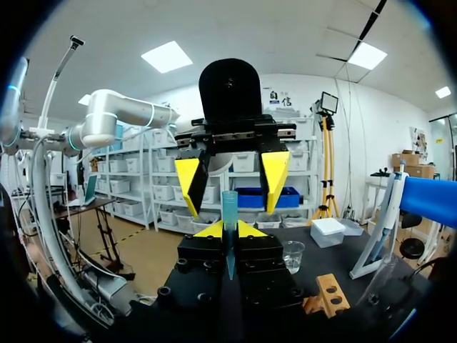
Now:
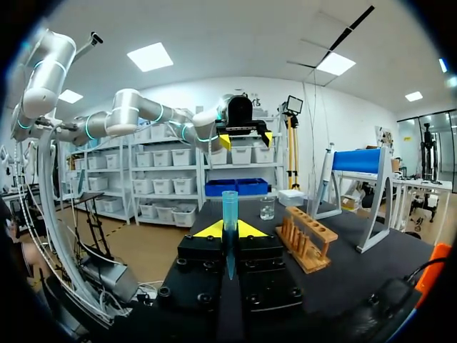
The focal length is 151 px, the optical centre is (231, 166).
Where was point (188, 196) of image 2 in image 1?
[211, 205]
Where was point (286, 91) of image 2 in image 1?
[319, 88]
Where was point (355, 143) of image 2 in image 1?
[391, 148]
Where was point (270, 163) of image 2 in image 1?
[303, 171]
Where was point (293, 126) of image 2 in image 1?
[329, 128]
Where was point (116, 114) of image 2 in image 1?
[88, 122]
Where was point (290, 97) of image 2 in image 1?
[324, 94]
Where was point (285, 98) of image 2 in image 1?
[319, 96]
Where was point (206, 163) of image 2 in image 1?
[231, 171]
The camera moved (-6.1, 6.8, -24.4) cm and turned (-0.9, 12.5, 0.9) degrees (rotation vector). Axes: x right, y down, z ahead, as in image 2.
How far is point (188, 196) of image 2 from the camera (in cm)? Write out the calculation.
Match in image 1: (211, 205)
Lens distortion: small
Without the rotation = (211, 205) rotated by (0.9, -12.5, -0.9) degrees = (177, 205)
Parallax in x = 177 - 188 = -11 px
Pixels from centre = 177 - 231 = -54 px
Depth = (focal length × move right - pixels from centre × move ahead) / parallax = (151 × (-6.1) - (-54) × (-24.4)) / (-11) = (-921.1 - 1317.6) / (-11) = -2238.7 / (-11) = 203.5 cm
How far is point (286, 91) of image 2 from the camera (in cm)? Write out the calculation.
Match in image 1: (319, 88)
Lens distortion: too large to triangulate
Depth by eye ≈ 255.0 cm
